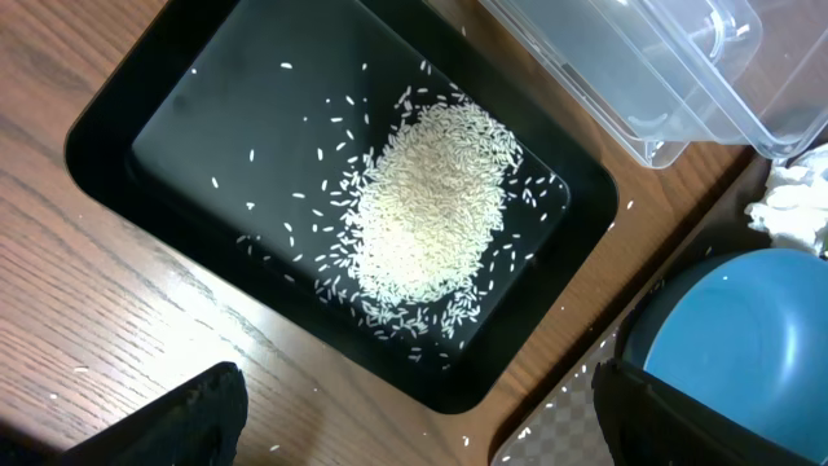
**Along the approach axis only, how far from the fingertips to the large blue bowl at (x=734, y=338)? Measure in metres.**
0.203 m ahead.

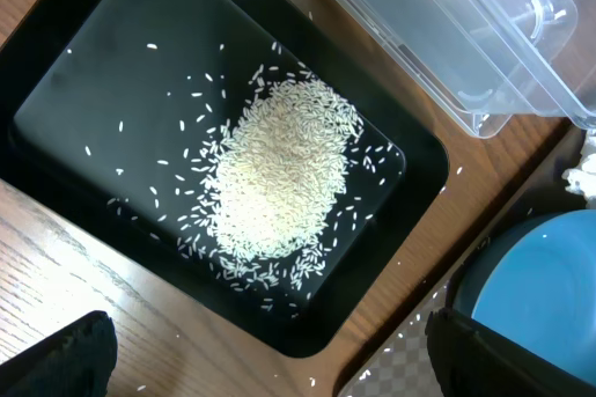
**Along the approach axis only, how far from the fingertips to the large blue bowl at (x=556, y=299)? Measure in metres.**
0.201 m ahead.

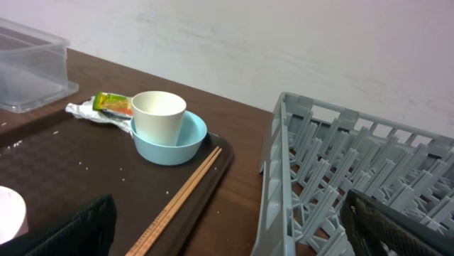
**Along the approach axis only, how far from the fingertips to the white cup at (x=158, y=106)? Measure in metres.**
0.258 m ahead.

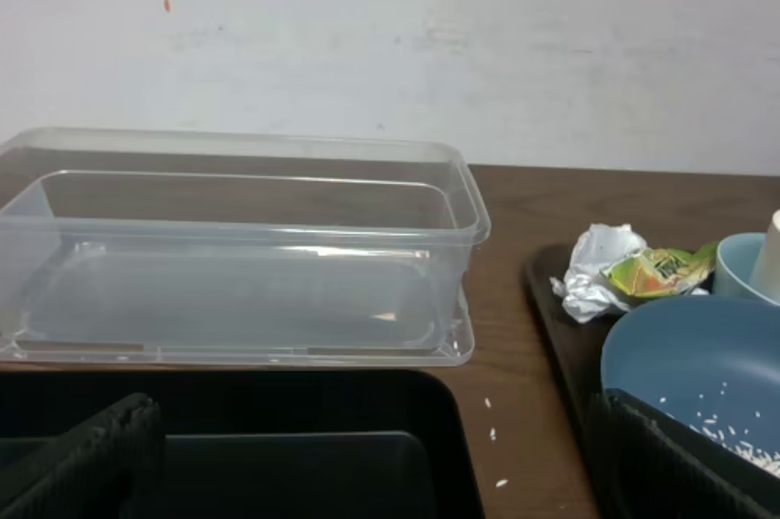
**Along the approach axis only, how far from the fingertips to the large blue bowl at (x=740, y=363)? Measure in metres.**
0.187 m ahead.

